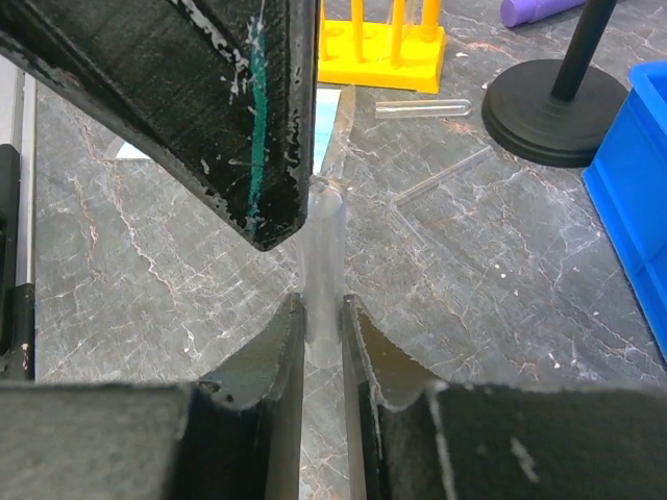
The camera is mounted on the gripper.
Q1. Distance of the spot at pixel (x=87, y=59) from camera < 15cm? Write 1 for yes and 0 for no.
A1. 1

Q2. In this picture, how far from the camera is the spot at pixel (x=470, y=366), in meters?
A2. approx. 0.252m

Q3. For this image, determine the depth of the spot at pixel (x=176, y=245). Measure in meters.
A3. approx. 0.315m

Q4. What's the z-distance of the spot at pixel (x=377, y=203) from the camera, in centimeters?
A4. approx. 32.1cm

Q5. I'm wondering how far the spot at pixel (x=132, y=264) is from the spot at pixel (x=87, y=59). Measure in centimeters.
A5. approx. 26.1cm

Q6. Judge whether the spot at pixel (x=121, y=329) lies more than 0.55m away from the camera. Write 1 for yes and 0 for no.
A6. 0

